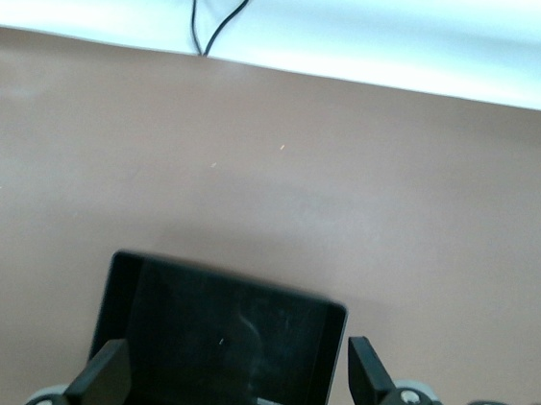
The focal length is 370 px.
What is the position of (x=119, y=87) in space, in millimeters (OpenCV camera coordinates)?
(-251, -191, 614)

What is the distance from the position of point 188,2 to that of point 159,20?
58 millimetres

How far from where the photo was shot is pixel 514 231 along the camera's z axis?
579mm

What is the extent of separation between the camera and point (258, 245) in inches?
23.21

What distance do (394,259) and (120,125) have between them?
1.614ft

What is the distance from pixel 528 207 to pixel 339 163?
0.989 feet

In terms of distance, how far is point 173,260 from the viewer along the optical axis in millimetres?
592

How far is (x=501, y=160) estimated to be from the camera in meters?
0.588

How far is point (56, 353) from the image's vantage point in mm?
585

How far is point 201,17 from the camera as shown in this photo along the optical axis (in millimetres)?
617

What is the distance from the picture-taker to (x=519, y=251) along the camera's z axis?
0.577 m

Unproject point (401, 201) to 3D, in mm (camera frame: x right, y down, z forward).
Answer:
(205, -2, 588)

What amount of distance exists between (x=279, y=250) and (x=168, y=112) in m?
0.287

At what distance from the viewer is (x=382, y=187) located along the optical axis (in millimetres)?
590

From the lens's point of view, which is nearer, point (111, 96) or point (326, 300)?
point (326, 300)

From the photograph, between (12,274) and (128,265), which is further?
(12,274)

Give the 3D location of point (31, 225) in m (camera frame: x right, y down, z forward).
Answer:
(-0.395, 0.037, 0.601)

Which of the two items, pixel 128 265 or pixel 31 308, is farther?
pixel 31 308

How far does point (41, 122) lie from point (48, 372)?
0.412m

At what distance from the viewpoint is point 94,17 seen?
0.623m

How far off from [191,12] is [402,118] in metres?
0.387
